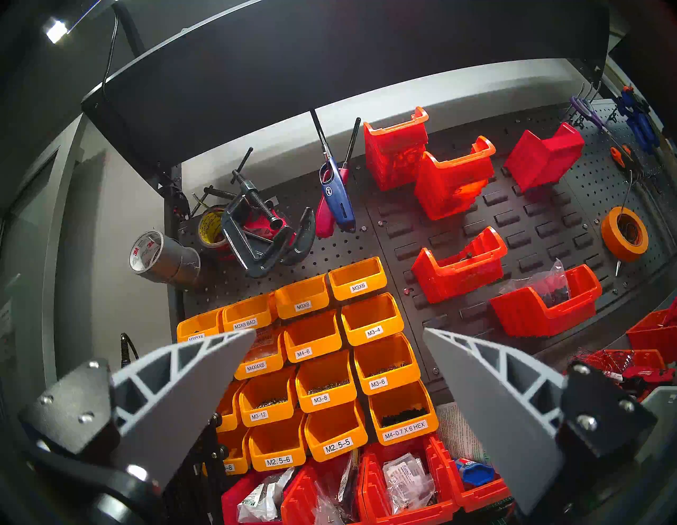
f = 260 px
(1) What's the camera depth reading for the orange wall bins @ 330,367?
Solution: 45.6 cm
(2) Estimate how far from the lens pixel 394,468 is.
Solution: 32.6 cm
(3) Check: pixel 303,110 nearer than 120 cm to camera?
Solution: Yep
